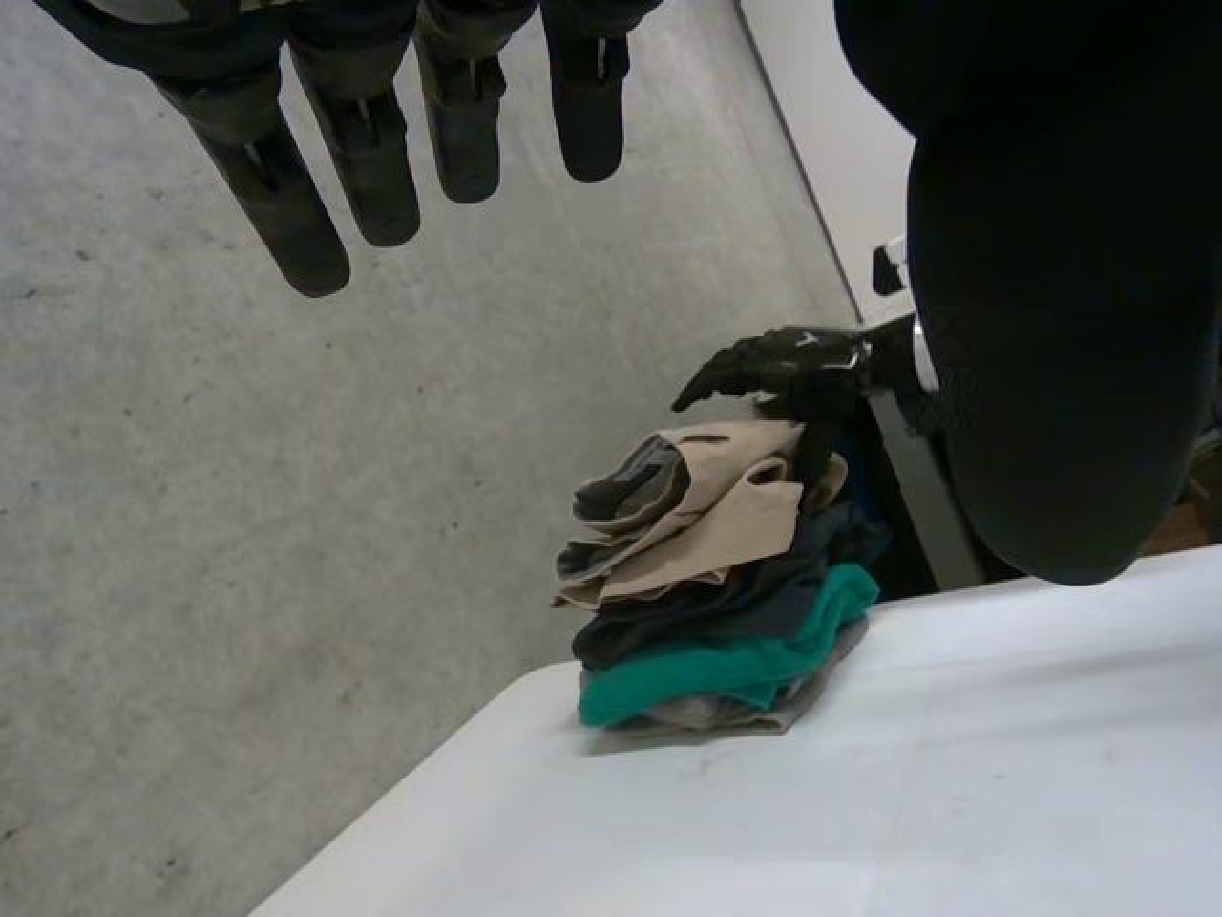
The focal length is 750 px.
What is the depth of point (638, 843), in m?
0.492
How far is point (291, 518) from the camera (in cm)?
77.1
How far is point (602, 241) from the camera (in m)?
1.418
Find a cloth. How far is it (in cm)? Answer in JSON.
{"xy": [749, 669], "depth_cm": 54.4}
